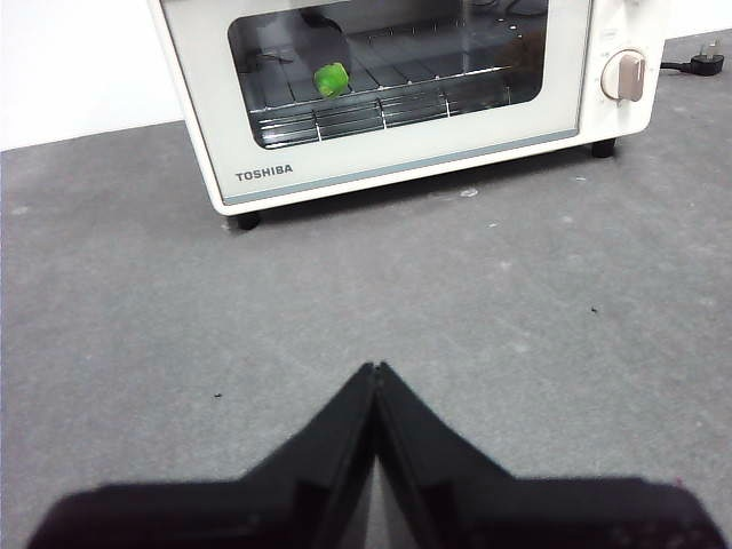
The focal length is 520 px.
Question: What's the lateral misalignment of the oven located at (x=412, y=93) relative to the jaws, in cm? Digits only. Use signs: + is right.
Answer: 2.7

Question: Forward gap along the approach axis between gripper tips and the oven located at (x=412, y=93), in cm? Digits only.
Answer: 30.5

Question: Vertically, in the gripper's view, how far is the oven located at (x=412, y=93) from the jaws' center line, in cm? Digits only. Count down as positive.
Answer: -6.3

